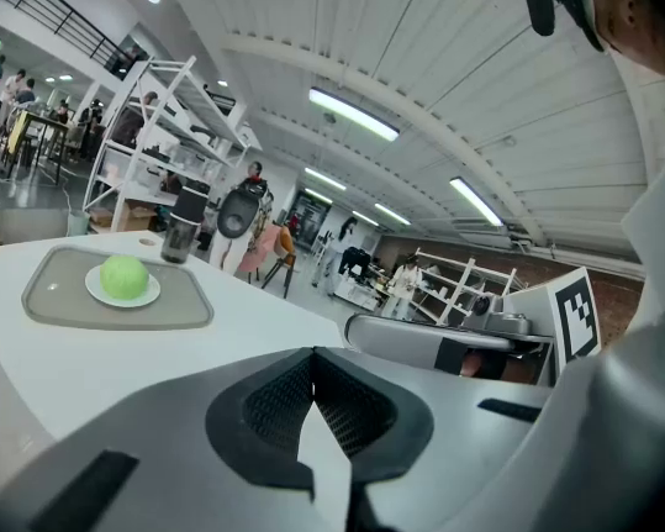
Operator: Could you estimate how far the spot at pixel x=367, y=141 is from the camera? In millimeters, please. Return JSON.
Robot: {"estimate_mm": 2880}
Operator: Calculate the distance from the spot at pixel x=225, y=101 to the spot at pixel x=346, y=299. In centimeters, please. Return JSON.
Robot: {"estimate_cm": 679.2}
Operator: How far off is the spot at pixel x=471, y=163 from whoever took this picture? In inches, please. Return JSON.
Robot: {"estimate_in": 73.6}
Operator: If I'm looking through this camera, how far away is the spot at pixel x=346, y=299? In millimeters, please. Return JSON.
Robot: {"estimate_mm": 3855}
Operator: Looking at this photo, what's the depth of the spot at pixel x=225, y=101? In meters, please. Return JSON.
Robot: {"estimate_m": 3.988}
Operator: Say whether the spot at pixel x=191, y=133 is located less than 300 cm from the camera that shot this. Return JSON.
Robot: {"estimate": true}
